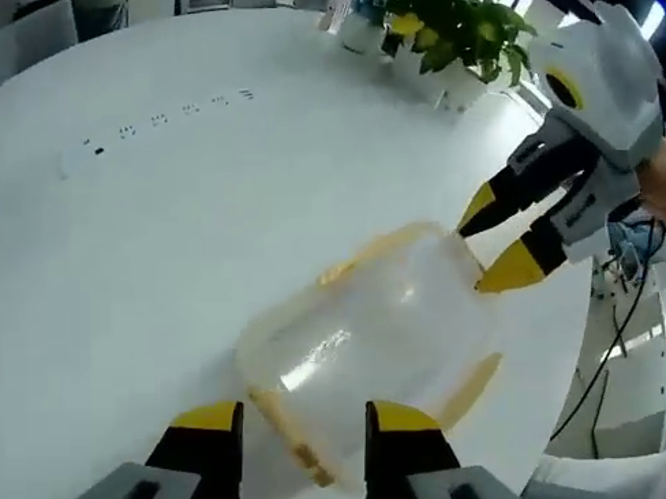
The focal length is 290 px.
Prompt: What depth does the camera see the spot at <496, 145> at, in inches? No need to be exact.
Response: About 20 in from the camera.

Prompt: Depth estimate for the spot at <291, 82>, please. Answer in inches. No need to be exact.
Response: Close to 15 in.

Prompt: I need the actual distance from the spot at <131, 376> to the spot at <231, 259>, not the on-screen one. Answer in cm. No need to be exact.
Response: Somewhere around 12 cm.

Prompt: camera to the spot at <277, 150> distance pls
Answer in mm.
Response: The camera is 297 mm from the spot at <277, 150>.

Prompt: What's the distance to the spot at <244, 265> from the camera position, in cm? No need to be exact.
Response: 22 cm, roughly.

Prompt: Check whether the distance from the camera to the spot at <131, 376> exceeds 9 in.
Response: Nope

